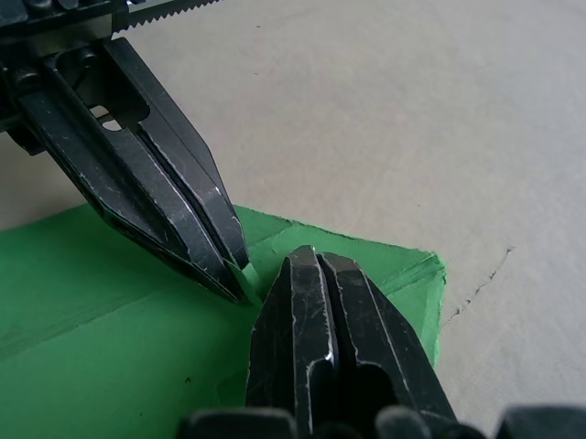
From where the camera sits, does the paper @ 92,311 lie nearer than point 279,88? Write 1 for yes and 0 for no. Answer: 1
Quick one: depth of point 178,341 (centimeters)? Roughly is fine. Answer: The camera is 10 cm from point 178,341.
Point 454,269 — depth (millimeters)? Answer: It's roughly 107 mm from the lens.
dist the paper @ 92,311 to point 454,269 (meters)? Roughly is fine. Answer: It comes to 0.11 m.
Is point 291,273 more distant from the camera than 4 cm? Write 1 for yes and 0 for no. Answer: 1
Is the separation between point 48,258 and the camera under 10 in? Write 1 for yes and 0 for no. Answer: 1
